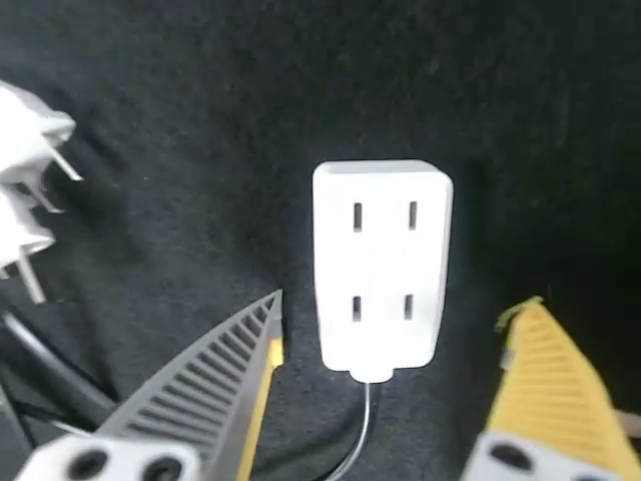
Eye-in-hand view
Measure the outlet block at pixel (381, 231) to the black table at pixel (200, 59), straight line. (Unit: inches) 2.5 inches
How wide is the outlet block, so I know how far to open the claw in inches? 1.3 inches
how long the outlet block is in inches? 2.3 inches
